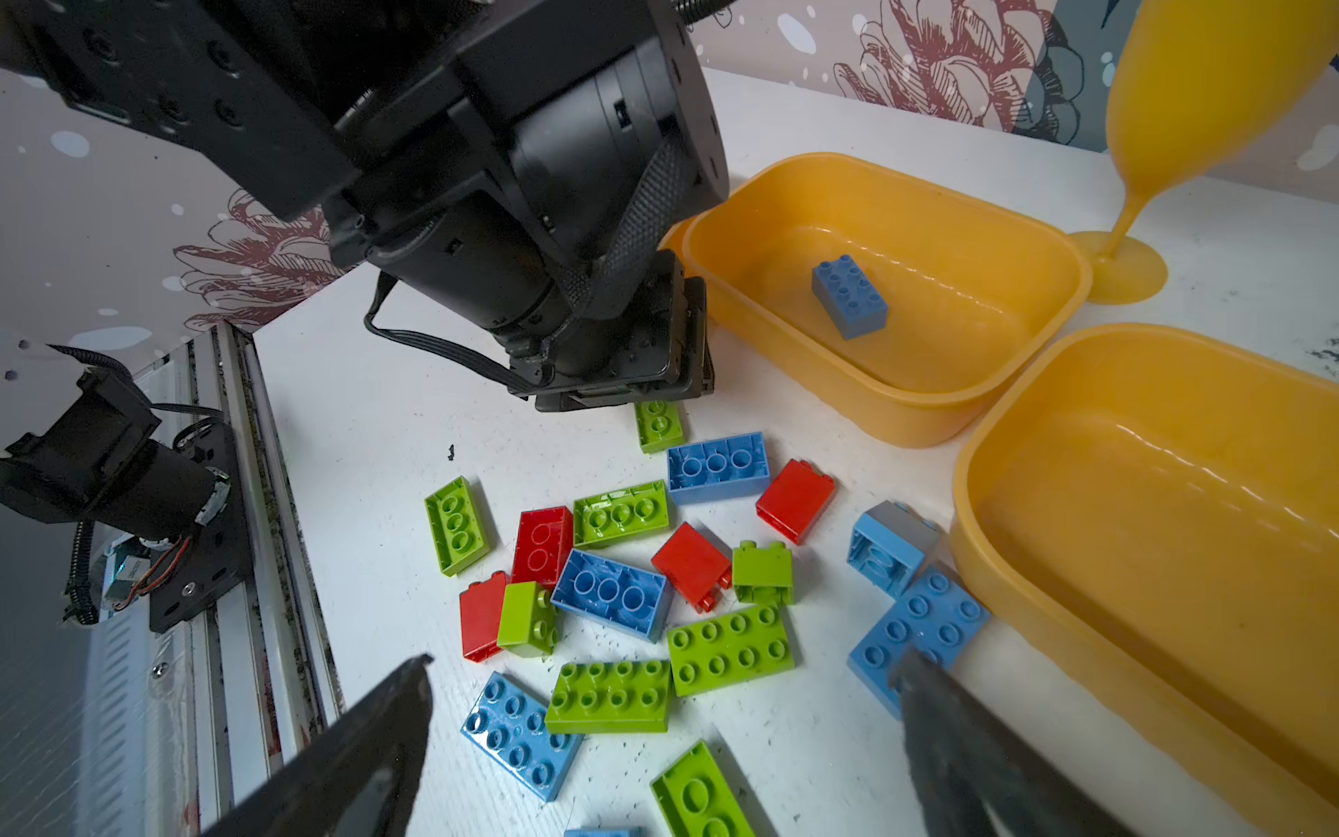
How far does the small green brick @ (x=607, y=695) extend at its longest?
Around 0.063 m, longest side.

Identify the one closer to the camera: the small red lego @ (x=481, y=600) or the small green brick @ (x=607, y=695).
The small green brick is closer to the camera.

